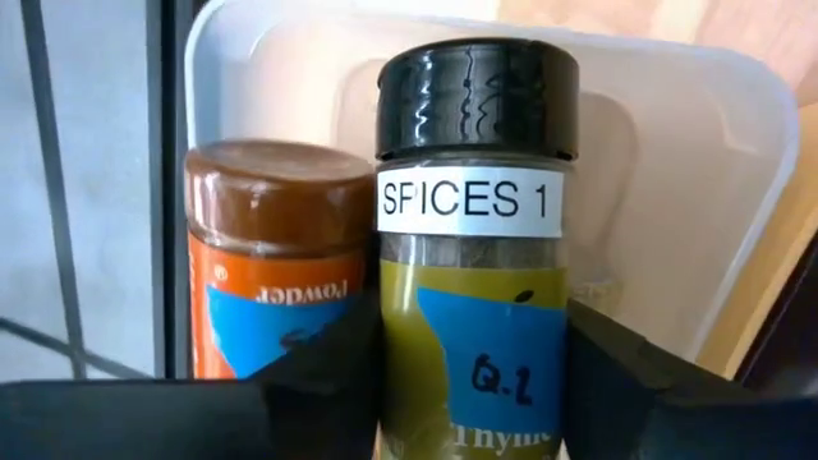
Scanning the image right to left, which of the brown cap at x=279, y=193 or the black cap at x=481, y=93 would the arm reach last? Return JSON. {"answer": "the brown cap"}
Suppose someone at the camera is told the black cap at x=481, y=93 is leftward of the brown cap at x=279, y=193. Were they told the truth? Return JSON. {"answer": "no"}
